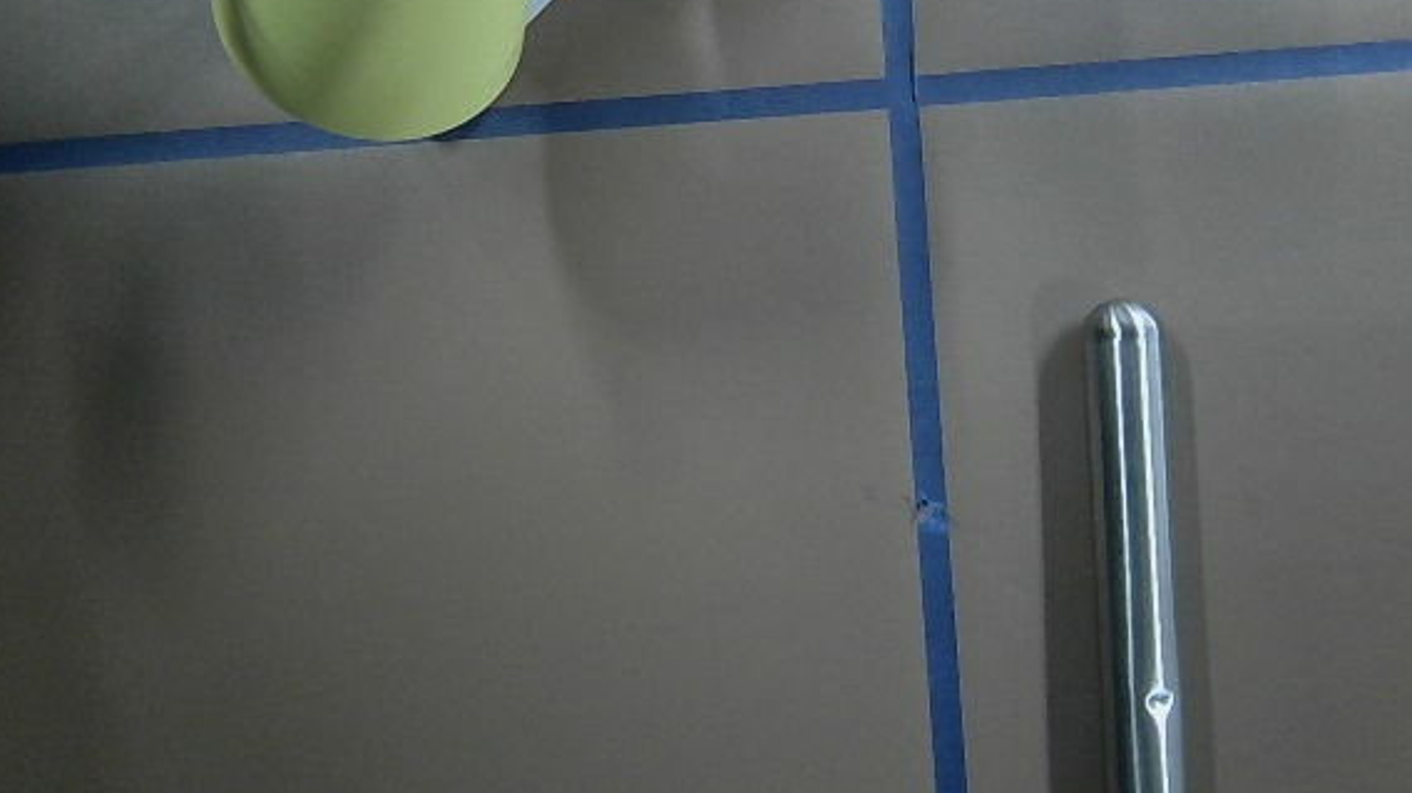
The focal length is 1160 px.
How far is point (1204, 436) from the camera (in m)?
0.363
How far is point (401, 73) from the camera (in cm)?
25.6
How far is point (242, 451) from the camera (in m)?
0.373
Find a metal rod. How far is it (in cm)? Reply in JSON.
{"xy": [1124, 334], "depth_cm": 34.8}
